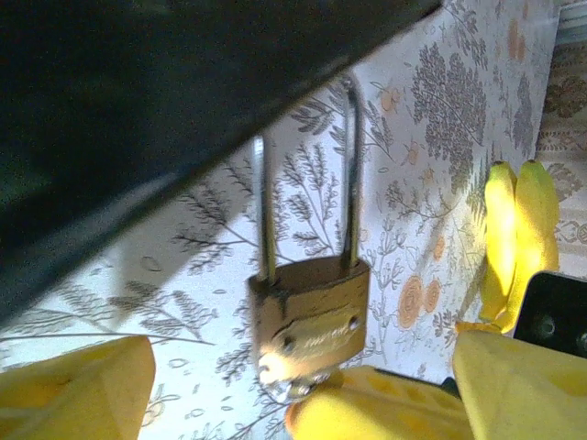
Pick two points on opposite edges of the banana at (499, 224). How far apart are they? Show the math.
Real size: about 15.2 cm
Edge pixels: (495, 318), (502, 162)
Apparent size = sqrt((502 - 495)^2 + (318 - 162)^2) = 156 px
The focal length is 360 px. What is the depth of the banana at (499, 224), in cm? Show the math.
Distance = focal length * real size / apparent size = 360 * 15.2 / 156 = 35.1 cm
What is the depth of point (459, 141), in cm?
29.2
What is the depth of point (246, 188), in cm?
13.4
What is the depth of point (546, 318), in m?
0.143
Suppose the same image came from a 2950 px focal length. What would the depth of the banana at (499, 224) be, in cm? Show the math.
Distance = focal length * real size / apparent size = 2950 * 15.2 / 156 = 287.4 cm
